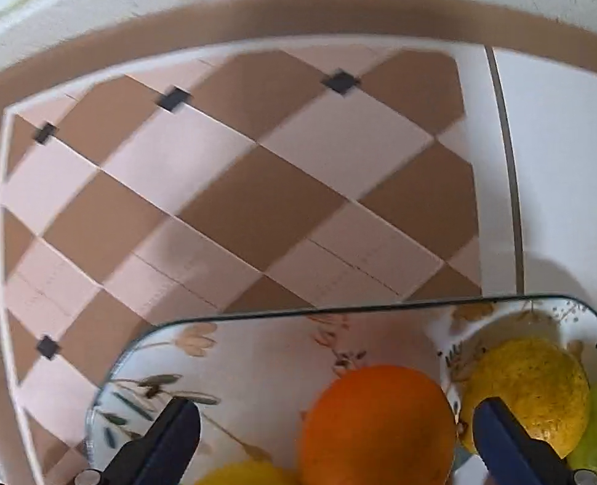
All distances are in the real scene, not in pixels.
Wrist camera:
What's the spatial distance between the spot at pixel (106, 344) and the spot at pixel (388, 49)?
20.4 centimetres.
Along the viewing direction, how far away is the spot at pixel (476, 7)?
17.1 centimetres.
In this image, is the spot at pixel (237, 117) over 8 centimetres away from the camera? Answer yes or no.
Yes.
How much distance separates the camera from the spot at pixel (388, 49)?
17.2 centimetres.
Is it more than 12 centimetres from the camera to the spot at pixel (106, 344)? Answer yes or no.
Yes.
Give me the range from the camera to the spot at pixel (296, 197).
16.8 centimetres.
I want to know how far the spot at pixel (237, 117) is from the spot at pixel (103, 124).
7.5 centimetres.
